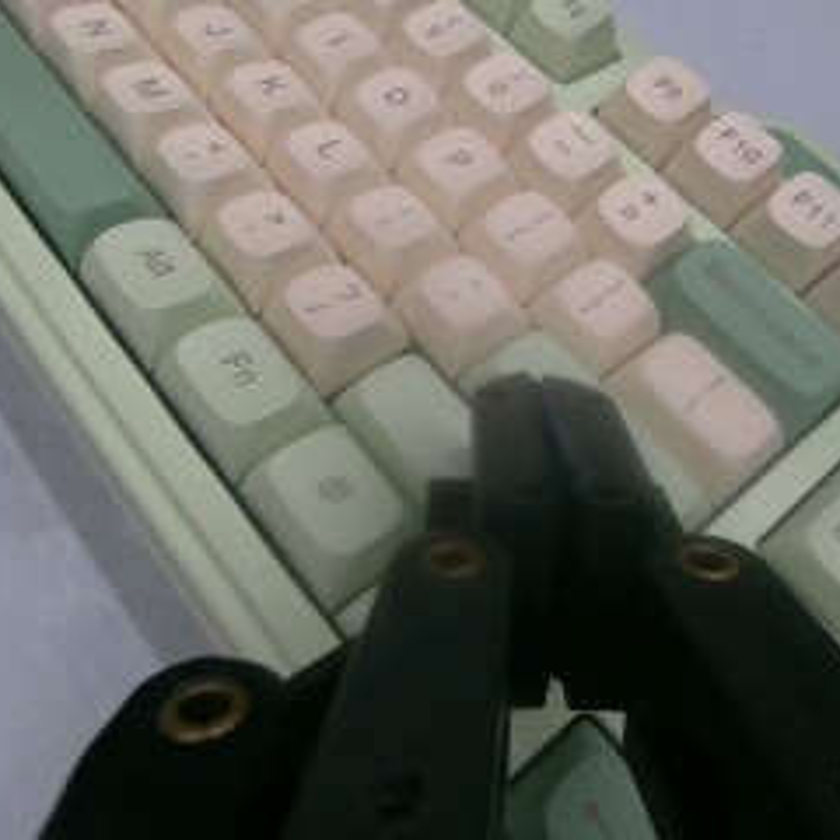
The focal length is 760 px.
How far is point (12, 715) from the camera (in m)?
0.108
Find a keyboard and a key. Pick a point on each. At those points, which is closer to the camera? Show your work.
Keyboard: at (306, 211), depth ≈ 13.2 cm
Key: at (243, 397), depth ≈ 10.8 cm
Compare the depths: 10.8 < 13.2
Closer to the camera: key
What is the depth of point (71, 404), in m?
0.113
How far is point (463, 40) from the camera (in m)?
0.151
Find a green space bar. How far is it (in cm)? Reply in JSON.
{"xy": [68, 176], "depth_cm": 12.3}
